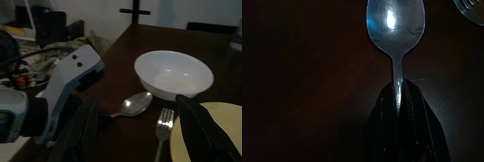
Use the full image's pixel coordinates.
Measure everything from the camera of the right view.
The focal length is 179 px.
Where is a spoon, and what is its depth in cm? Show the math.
Location: (395, 12)
Edges: (371, 39), (420, 39)
Apparent size = 420 − 371 = 49 px
Actual size ≈ 3.1 cm
Distance = focal length × actual size / apparent size = 179 × 3.1 / 49 = 11.3 cm
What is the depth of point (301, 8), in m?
0.13
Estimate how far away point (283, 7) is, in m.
0.13
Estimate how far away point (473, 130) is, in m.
0.10
